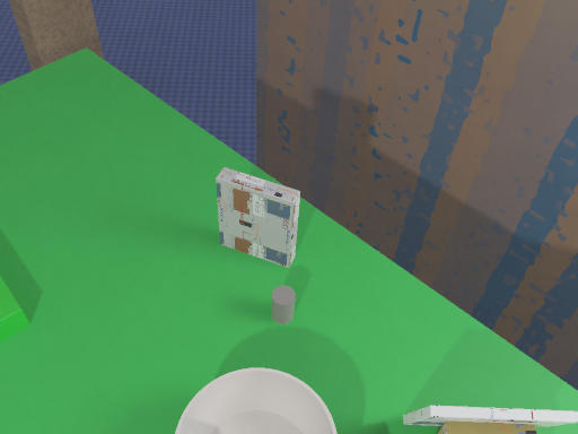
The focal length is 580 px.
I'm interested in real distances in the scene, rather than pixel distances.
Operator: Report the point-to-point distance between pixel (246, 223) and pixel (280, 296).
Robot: 74 mm
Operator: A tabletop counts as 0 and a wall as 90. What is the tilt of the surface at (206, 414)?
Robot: 74 deg
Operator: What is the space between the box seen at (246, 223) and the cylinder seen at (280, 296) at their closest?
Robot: 39 mm
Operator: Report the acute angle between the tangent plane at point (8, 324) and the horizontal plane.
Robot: 90 deg
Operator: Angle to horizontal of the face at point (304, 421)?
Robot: 68 deg
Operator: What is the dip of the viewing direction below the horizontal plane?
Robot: 48 deg
